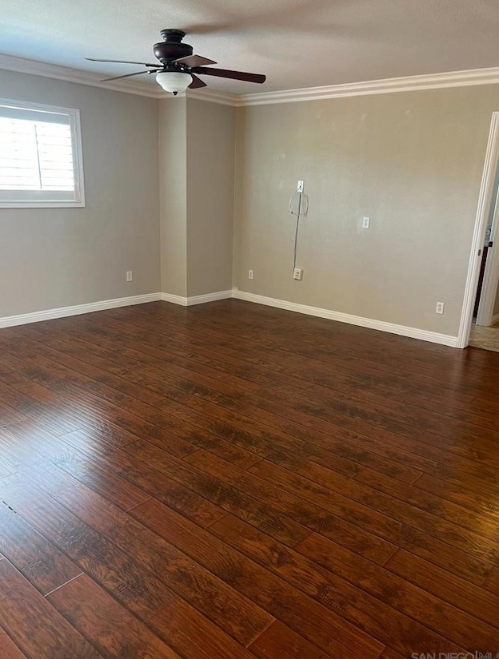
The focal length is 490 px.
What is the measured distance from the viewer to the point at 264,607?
1.76 meters

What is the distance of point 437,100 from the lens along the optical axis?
4532mm

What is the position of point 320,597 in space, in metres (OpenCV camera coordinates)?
(0.26, 0.99, 1.81)

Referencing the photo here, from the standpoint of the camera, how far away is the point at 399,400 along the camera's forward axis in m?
3.57

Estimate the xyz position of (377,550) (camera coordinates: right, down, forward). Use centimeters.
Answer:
(54, 93, 205)

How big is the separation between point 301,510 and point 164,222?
4.52 meters

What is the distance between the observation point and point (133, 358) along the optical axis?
13.8 feet

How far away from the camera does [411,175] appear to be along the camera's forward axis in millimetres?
4834

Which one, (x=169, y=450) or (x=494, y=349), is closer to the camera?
(x=169, y=450)

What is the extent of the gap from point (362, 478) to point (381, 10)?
2.67 meters

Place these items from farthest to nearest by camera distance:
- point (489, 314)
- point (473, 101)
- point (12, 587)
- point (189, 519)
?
point (489, 314), point (473, 101), point (189, 519), point (12, 587)

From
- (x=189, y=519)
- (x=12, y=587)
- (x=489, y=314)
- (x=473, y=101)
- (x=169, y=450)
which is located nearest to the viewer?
(x=12, y=587)

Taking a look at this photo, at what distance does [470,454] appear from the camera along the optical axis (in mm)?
2847

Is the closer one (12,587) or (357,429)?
(12,587)

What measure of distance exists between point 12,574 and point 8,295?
11.8ft

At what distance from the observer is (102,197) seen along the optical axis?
17.8 feet

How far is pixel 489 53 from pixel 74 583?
4.28 m

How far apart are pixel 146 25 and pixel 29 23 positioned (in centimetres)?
84

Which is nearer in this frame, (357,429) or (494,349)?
(357,429)

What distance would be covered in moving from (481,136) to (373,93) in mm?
1194

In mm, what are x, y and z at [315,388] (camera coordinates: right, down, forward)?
(508, 455, 3736)

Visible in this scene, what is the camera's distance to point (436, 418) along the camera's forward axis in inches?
130

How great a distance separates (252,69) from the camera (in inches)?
175
